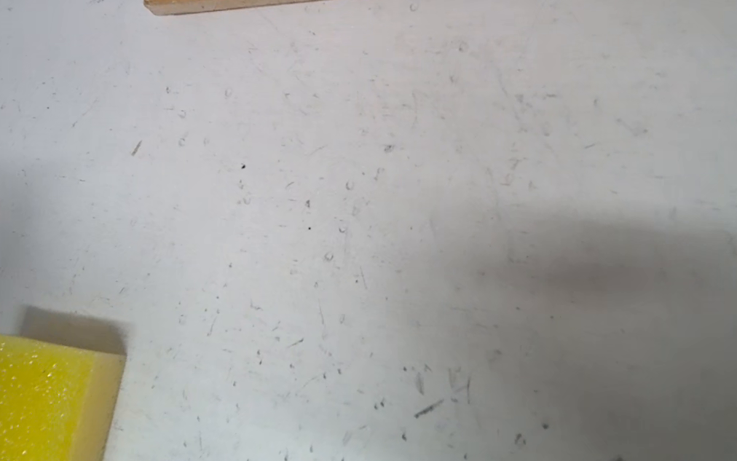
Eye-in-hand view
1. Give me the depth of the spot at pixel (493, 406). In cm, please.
16.7
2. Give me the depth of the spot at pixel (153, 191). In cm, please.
24.6
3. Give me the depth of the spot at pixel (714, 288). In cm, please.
15.0
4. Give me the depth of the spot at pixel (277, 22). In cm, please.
24.2
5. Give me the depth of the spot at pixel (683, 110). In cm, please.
16.4
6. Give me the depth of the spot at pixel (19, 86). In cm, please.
30.6
